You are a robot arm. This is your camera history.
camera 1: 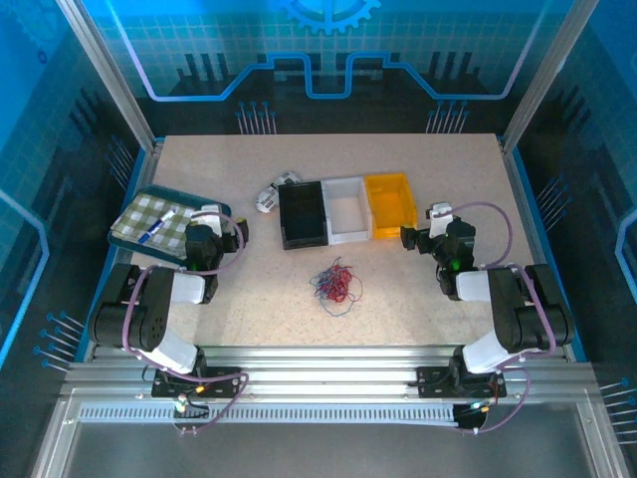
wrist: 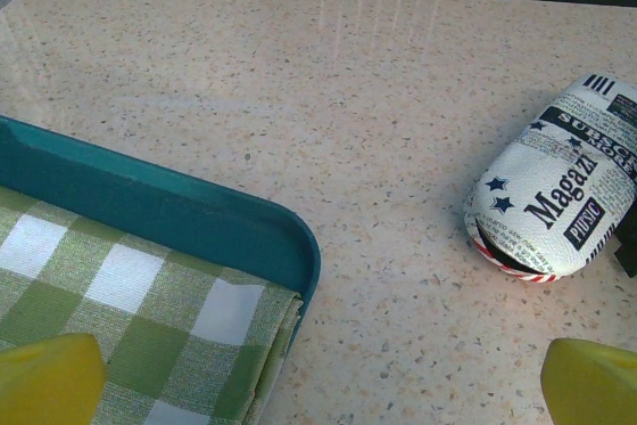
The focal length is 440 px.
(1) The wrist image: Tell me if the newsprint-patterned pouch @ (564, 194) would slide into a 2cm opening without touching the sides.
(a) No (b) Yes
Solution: (a)
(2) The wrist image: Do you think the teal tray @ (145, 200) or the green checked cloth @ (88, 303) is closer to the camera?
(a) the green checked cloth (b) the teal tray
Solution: (a)
